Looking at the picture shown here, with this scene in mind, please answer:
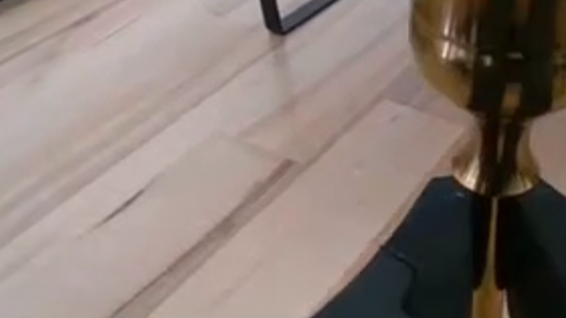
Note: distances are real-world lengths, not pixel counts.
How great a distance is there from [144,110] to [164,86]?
0.018 metres

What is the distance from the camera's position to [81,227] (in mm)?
264

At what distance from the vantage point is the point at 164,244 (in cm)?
25.0

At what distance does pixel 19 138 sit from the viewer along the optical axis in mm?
313

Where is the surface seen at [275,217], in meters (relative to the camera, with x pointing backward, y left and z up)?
(-0.249, 0.001, -0.021)

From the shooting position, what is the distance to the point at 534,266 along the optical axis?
7.7 centimetres

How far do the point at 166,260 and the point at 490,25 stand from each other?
187 mm

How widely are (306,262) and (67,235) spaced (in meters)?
0.090

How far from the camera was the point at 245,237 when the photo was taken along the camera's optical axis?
0.800 feet

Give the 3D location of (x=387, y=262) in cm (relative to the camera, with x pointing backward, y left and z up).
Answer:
(-7.3, -1.2, -1.1)

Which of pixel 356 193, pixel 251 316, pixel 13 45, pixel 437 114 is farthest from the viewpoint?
pixel 13 45

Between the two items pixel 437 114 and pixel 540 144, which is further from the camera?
pixel 437 114

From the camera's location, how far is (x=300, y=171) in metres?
0.265

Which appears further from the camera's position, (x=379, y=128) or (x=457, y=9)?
(x=379, y=128)

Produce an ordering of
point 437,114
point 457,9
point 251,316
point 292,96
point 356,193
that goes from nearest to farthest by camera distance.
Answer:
point 457,9
point 251,316
point 356,193
point 437,114
point 292,96

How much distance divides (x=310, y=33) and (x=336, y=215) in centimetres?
12.9

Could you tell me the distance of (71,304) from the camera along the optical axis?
23.7 centimetres

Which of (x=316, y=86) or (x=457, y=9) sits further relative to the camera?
(x=316, y=86)

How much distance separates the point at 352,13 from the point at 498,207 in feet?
0.897

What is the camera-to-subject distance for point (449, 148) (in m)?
0.257

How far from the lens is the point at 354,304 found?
0.212 ft

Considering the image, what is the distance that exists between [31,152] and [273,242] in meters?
0.123

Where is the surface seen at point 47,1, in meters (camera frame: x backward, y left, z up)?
(-0.413, 0.134, 0.093)
